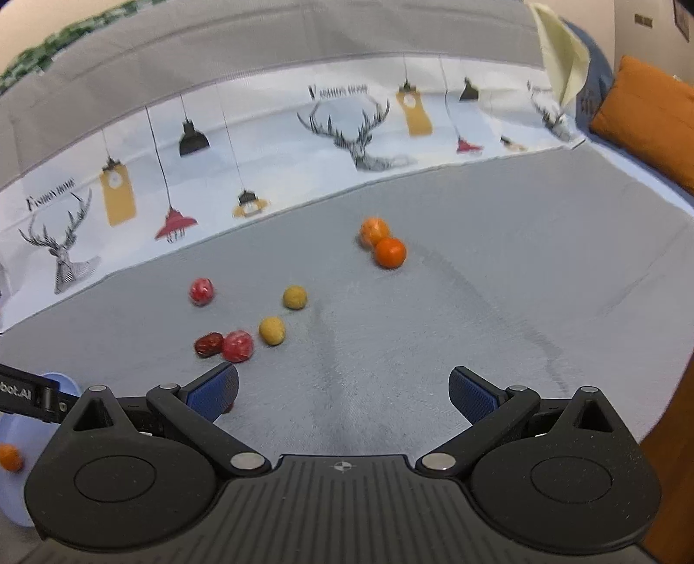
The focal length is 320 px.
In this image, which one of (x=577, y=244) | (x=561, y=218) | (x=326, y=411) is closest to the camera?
(x=326, y=411)

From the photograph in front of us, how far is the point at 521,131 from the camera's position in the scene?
0.680 m

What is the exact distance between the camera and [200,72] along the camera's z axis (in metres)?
0.446

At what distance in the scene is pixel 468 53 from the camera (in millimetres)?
576

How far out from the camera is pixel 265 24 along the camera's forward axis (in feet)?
1.447

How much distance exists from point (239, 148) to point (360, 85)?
26.9 cm

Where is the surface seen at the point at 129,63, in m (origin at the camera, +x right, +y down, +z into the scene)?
(-0.395, -0.419, 0.385)

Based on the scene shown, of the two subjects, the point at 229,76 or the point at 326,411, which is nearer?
the point at 326,411

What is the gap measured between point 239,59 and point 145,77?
0.180m

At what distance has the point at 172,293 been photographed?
1.264 feet

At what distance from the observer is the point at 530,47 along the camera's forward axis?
1.992ft

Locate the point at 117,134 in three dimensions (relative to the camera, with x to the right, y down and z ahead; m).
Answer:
(-0.417, -0.288, 0.436)

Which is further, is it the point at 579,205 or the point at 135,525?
the point at 579,205

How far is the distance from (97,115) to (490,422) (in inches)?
27.41

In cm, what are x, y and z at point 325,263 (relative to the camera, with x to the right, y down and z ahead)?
(-2.4, -3.3, 39.5)

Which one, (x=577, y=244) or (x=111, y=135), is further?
(x=111, y=135)

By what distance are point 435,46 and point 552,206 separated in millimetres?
440

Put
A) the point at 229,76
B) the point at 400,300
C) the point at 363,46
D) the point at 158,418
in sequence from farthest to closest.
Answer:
1. the point at 363,46
2. the point at 229,76
3. the point at 400,300
4. the point at 158,418

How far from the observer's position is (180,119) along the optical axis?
0.470 m

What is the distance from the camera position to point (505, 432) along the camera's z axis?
0.065m

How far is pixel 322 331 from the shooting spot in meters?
0.318

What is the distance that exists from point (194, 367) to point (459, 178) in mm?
509

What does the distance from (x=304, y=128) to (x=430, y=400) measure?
1.705 ft
